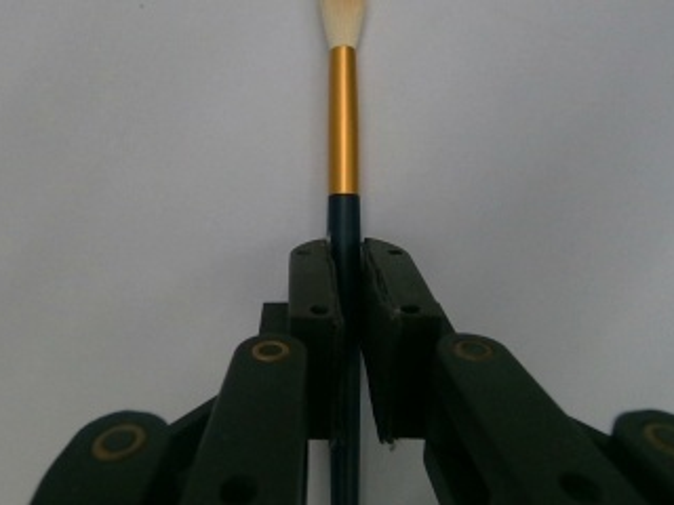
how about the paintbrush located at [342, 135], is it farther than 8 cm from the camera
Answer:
yes
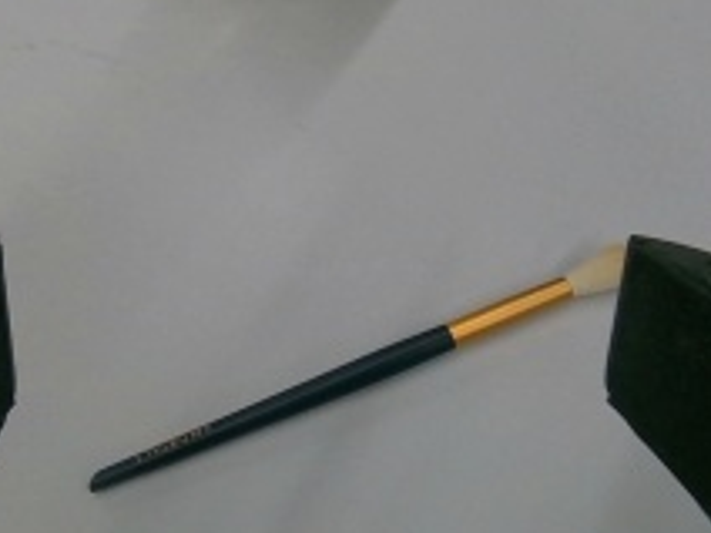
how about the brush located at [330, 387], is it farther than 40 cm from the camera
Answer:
no
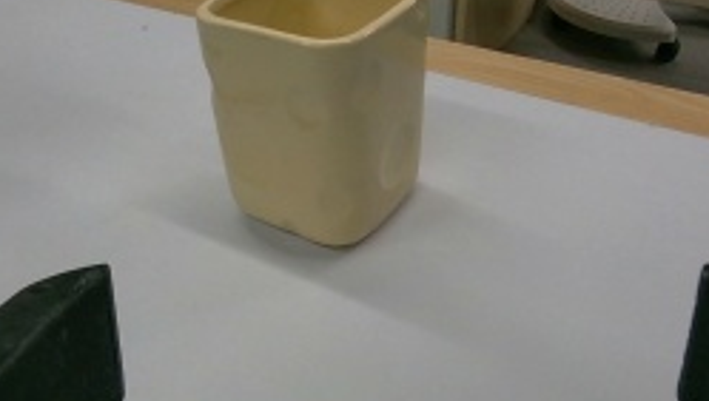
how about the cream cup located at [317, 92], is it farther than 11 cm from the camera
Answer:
yes
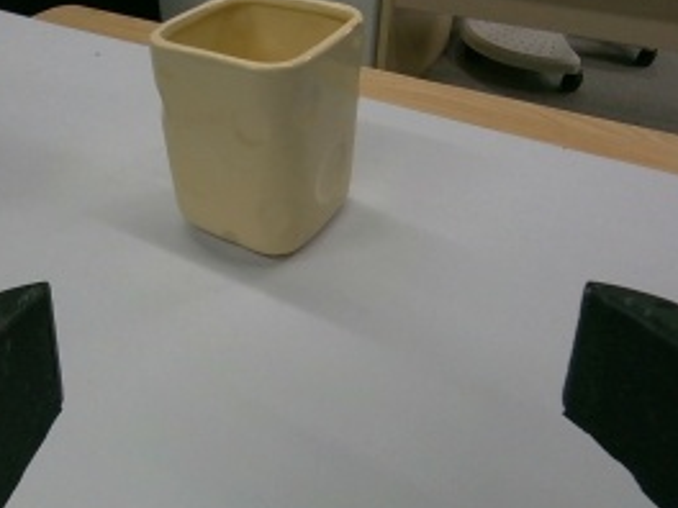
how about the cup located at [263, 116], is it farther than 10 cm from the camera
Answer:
yes
